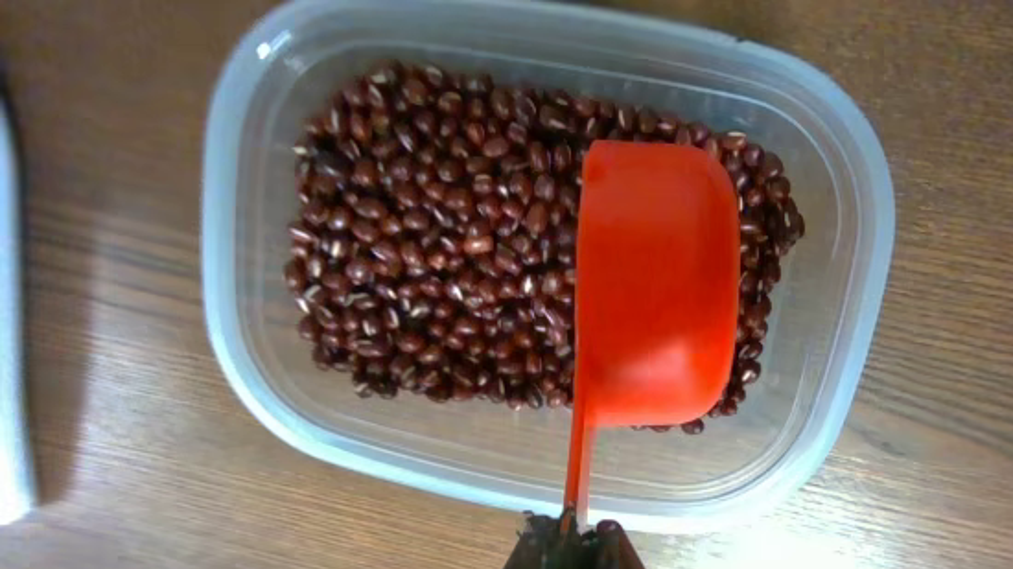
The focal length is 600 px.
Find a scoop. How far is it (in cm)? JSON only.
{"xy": [656, 227], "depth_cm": 11.2}
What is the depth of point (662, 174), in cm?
11.6
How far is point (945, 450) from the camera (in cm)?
21.1
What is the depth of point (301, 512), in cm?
24.8
